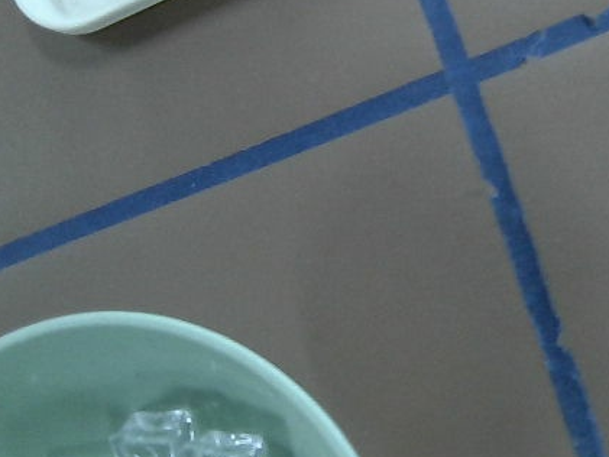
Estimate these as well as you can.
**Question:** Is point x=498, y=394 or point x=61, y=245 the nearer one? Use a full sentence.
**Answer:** Of the two, point x=498, y=394 and point x=61, y=245, the one nearest the camera is point x=498, y=394.

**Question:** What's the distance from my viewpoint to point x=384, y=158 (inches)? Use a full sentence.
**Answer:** The estimated depth of point x=384, y=158 from the camera is 10.1 inches.

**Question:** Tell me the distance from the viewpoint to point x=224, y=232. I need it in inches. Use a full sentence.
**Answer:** Seen from the camera, point x=224, y=232 lies at a depth of 10.7 inches.

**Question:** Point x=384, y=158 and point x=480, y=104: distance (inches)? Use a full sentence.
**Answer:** The vector from point x=384, y=158 to point x=480, y=104 has a length of 1.6 inches.

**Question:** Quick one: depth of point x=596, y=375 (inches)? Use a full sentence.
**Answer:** The camera is separated from point x=596, y=375 by 8.8 inches.

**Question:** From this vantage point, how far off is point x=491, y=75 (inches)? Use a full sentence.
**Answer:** The camera is separated from point x=491, y=75 by 9.7 inches.

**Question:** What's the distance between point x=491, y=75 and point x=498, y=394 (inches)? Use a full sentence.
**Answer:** The real-world distance between point x=491, y=75 and point x=498, y=394 is approximately 4.6 inches.

